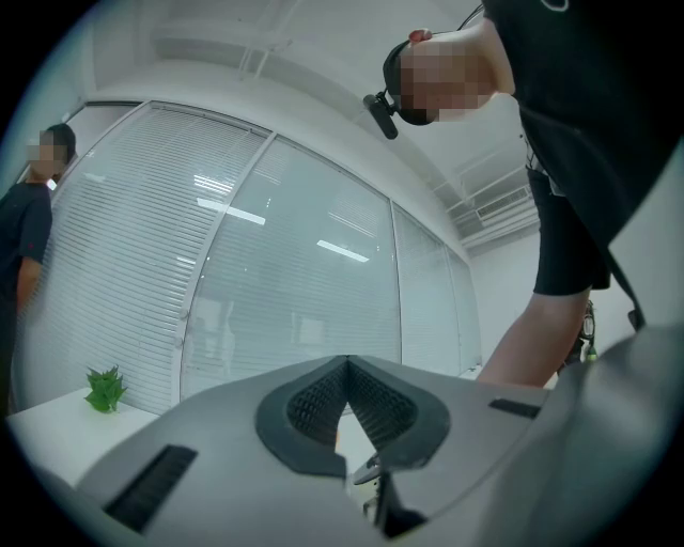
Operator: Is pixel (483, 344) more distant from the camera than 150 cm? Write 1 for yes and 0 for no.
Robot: 1
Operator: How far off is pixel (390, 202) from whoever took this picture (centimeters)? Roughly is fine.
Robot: Around 139 cm.
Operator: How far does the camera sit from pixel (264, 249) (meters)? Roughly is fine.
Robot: Its depth is about 0.65 m.
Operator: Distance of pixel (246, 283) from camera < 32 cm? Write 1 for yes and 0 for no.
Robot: 0
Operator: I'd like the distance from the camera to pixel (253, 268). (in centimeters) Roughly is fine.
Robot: About 60 cm.
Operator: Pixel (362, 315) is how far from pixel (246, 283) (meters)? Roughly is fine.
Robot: They're about 0.60 m apart.
